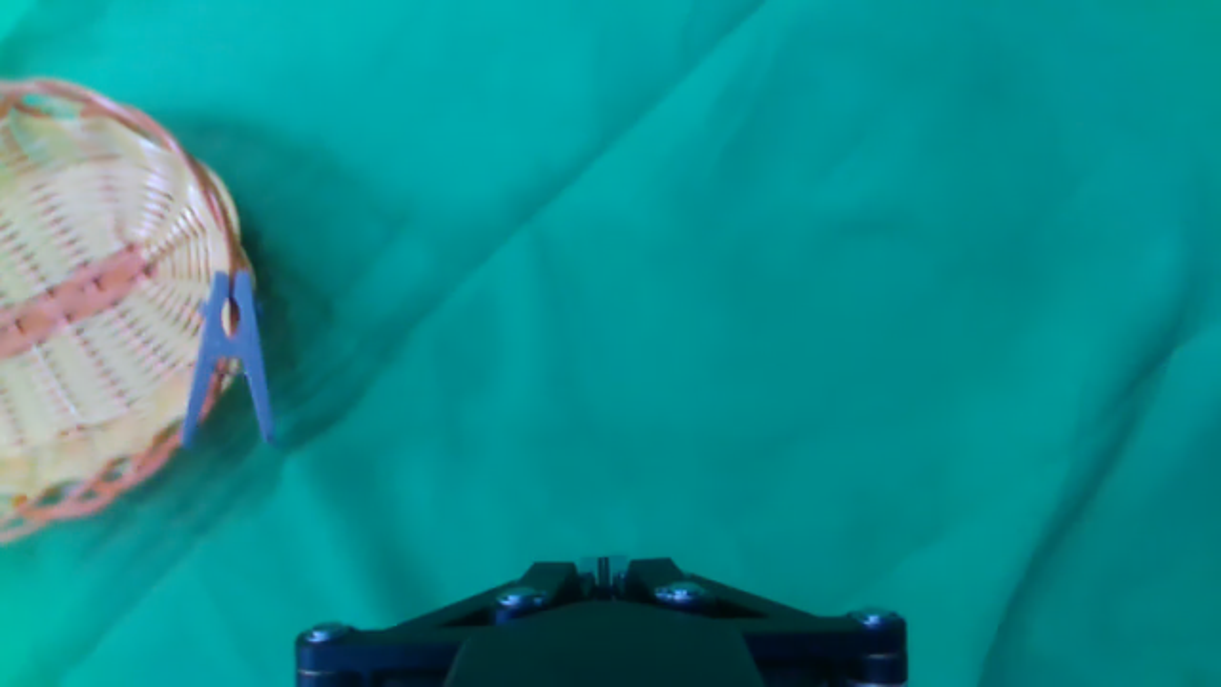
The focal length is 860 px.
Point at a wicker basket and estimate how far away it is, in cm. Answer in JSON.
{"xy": [117, 208], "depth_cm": 31.7}
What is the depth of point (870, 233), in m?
0.294
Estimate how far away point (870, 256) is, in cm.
29.6
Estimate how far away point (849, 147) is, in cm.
29.0
